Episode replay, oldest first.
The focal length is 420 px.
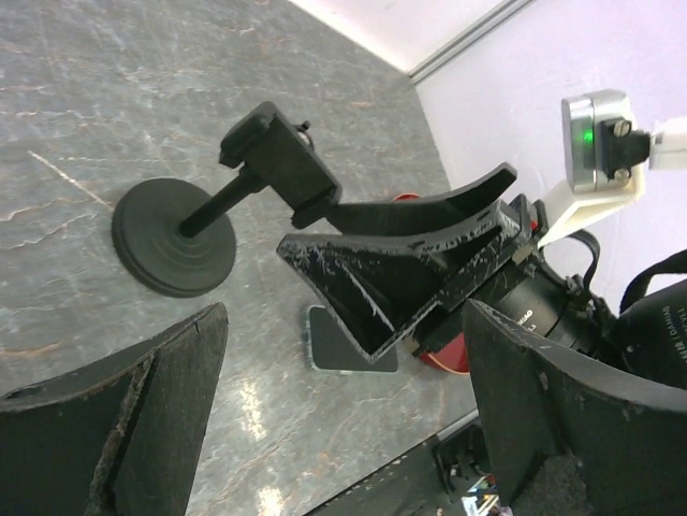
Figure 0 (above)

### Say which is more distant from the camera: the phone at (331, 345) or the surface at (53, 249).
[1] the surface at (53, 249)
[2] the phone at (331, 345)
2

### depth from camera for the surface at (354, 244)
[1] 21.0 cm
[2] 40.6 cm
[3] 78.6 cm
1

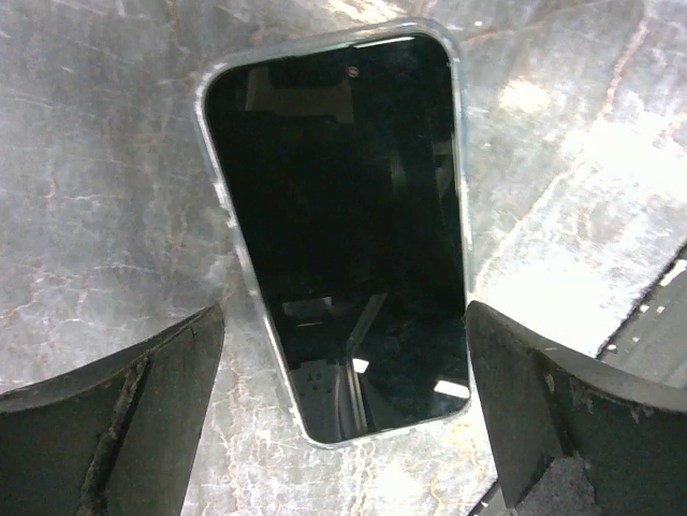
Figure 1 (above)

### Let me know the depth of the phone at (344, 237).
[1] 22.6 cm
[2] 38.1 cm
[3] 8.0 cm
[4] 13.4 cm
4

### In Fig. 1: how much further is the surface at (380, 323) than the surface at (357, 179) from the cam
2.5 cm

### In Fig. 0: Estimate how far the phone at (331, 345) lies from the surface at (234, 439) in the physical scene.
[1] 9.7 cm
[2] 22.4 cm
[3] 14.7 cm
3

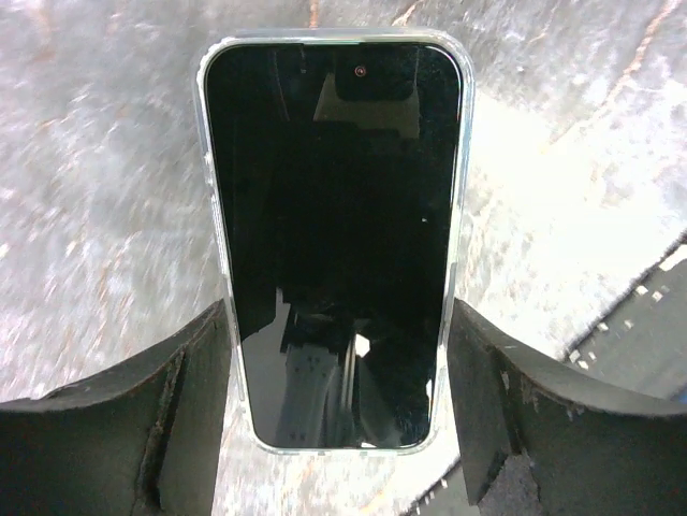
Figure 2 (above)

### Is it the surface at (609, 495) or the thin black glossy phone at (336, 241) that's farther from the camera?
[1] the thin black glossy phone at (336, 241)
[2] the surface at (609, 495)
1

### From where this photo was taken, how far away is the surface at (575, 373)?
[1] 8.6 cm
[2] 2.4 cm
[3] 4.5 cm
1

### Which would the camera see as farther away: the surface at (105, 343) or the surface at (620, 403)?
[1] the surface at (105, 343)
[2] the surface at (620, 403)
1

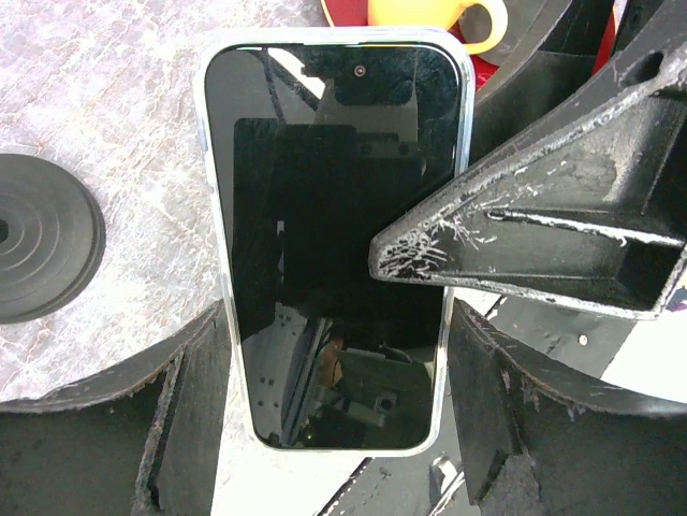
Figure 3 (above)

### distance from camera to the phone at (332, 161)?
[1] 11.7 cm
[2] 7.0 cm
1

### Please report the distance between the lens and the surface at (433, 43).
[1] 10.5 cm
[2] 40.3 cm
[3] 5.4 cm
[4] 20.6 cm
1

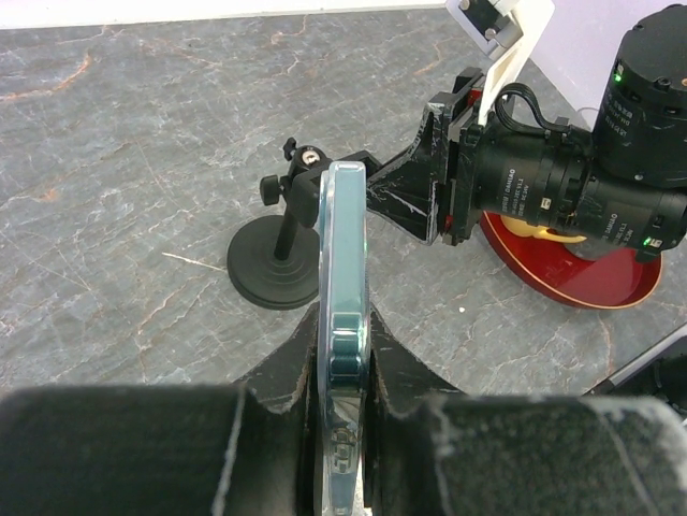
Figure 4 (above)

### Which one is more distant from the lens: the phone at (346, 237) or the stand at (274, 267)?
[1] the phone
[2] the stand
2

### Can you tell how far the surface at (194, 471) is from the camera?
3.1 cm

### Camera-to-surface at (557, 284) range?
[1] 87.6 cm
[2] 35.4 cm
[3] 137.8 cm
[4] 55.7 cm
4

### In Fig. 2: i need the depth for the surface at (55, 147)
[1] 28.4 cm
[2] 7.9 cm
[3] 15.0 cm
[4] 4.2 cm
3

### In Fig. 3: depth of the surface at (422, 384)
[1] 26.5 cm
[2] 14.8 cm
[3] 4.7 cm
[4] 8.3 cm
2

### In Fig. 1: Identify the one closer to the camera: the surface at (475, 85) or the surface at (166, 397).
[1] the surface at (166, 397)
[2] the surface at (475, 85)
1

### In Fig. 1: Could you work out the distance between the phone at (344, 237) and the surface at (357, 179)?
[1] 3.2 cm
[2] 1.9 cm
2

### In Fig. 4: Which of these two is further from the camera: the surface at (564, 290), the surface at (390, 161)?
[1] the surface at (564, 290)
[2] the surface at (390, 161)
1

